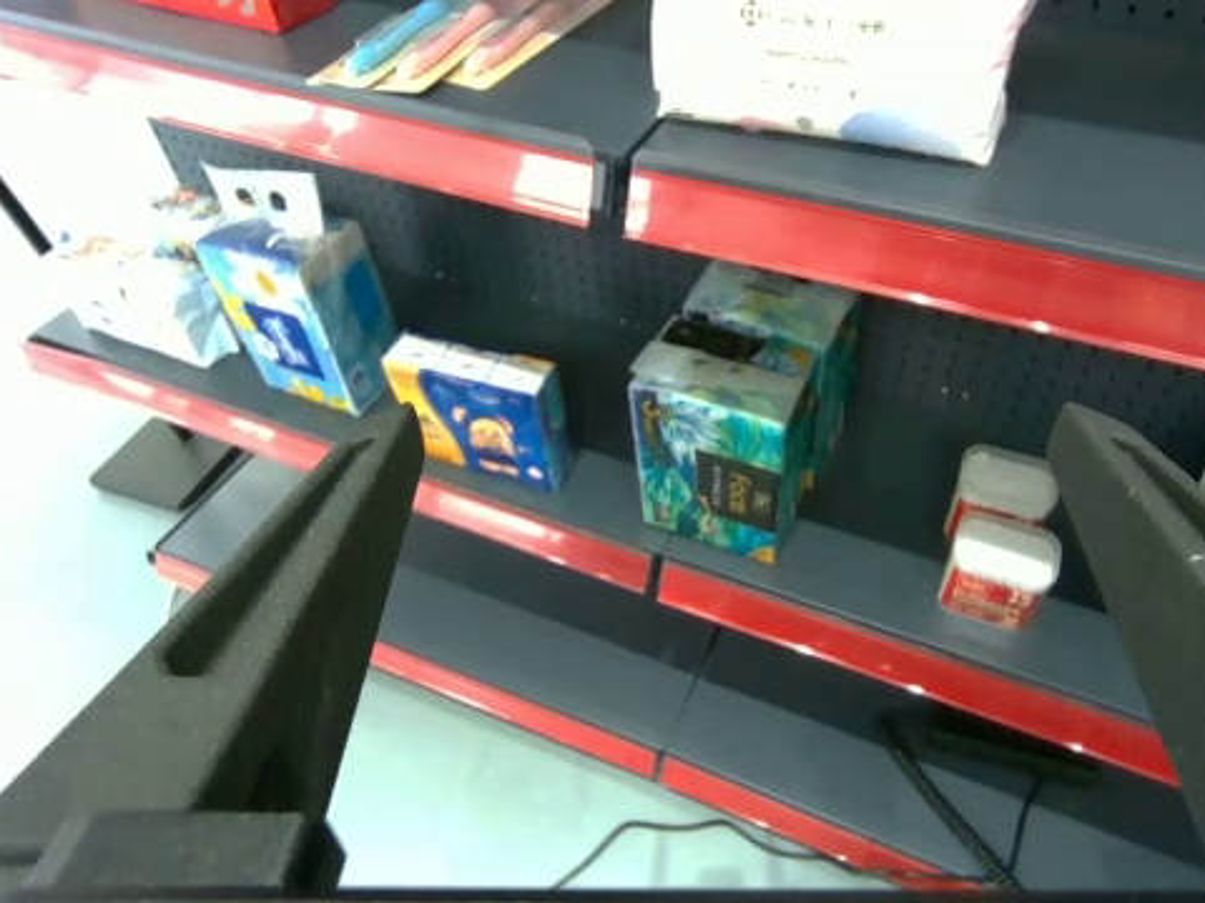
Taking depth into account, the small jar at pixel (1000, 575) and the teal box at pixel (297, 284) are 64.5 centimeters apart.
For the teal box at pixel (297, 284), the width is 14.5 centimeters.
In reality, the small jar at pixel (1000, 575) is 8.0 centimeters wide.
